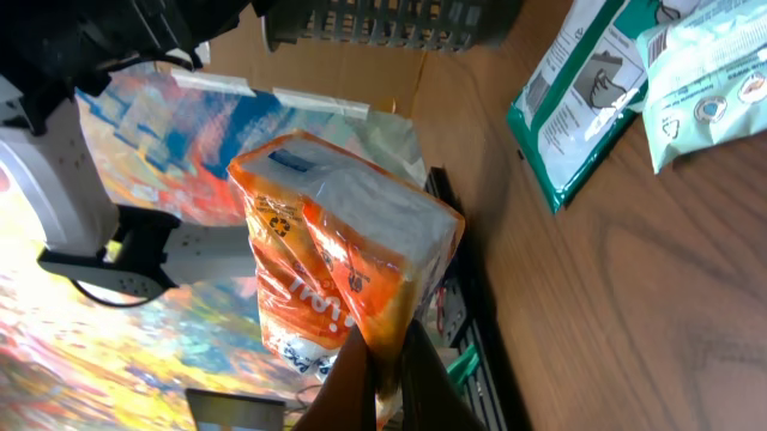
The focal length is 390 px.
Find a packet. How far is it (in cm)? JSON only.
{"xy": [704, 53], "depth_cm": 17.2}
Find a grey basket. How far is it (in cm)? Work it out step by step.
Location: (448, 25)
Edges: (264, 25), (509, 25)
Apparent size = 509 - 264 = 245 px
Real size ≈ 27.5 cm
Depth = focal length * real size / apparent size = 390 * 27.5 / 245 = 43.8 cm
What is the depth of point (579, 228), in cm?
28.4
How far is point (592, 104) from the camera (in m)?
0.265
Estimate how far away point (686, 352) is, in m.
0.193
